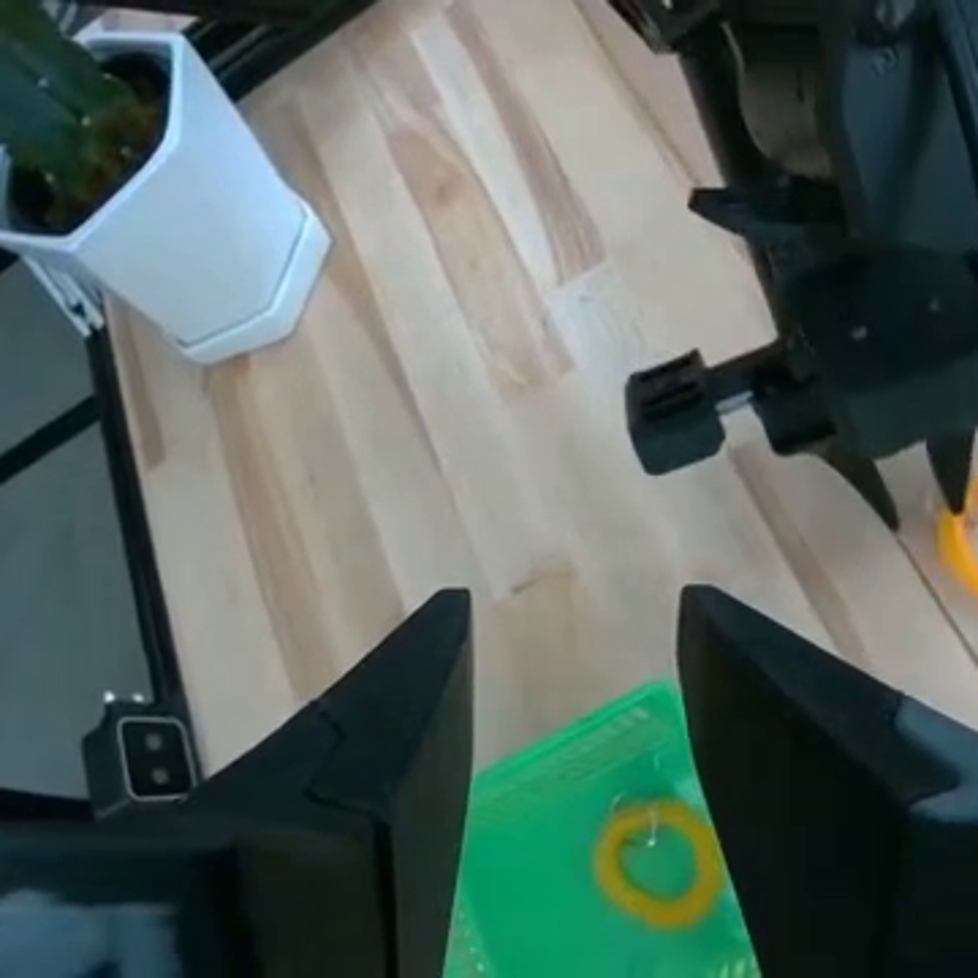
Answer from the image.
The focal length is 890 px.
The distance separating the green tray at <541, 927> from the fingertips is 32.0cm.
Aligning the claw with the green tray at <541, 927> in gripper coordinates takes 0.4cm to the right and 25.6cm down.
